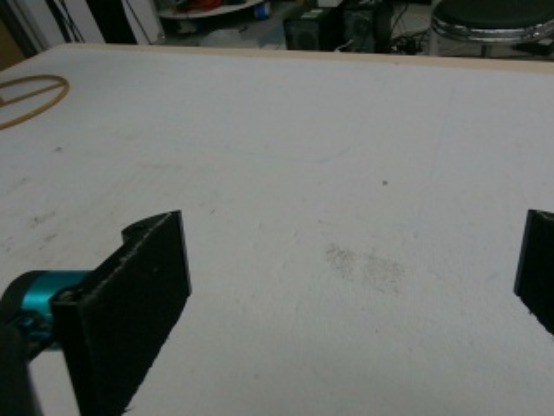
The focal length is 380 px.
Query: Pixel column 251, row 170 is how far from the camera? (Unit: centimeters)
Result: 31.7 centimeters
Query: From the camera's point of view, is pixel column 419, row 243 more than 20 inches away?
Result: nope
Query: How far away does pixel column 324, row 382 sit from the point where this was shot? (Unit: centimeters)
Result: 17.9 centimeters
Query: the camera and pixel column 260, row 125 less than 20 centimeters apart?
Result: nope
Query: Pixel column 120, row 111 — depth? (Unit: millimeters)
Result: 448 millimeters
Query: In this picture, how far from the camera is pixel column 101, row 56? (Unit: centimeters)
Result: 61.8 centimeters
